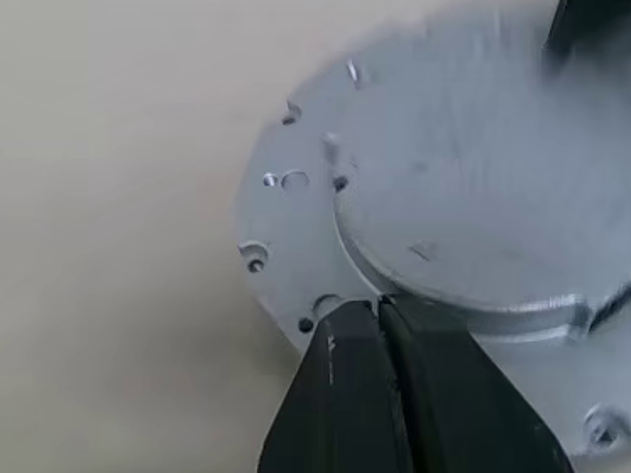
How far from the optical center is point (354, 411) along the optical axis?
0.069 meters

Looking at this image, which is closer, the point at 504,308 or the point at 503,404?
the point at 503,404

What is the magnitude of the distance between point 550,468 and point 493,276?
4.8 centimetres

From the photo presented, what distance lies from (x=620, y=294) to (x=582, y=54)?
0.161ft

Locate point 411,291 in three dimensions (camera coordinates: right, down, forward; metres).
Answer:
(0.015, 0.009, 0.109)

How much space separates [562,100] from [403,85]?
0.030m

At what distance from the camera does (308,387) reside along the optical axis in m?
0.076

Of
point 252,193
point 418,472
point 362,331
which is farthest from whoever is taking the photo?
point 252,193

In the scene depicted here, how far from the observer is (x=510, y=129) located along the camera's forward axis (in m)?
0.123

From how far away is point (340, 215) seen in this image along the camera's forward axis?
0.118 m

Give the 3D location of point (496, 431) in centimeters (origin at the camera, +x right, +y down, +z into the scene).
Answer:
(1.8, 1.9, 6.6)

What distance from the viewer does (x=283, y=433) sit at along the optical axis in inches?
2.76

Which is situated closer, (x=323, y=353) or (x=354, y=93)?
(x=323, y=353)

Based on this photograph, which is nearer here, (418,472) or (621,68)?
(418,472)

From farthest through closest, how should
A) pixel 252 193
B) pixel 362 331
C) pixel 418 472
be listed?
pixel 252 193, pixel 362 331, pixel 418 472

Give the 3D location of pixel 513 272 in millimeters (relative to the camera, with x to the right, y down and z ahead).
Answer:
(32, 6, 109)

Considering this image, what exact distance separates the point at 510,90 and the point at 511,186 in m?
0.022

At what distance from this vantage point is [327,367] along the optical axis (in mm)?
77

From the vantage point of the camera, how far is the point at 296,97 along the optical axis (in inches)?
5.36

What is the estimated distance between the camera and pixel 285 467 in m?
0.065

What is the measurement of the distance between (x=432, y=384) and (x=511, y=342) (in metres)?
0.042

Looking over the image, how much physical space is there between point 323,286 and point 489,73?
5.4 centimetres

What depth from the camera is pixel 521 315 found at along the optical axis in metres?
0.106
